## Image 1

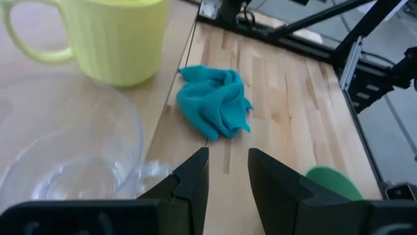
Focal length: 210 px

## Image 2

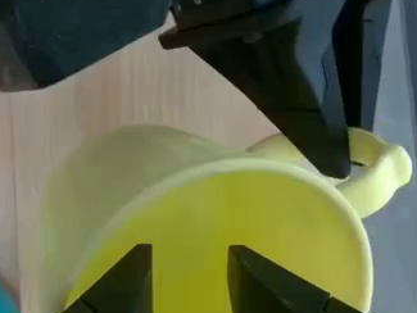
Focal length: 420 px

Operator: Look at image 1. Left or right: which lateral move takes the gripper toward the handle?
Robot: Left
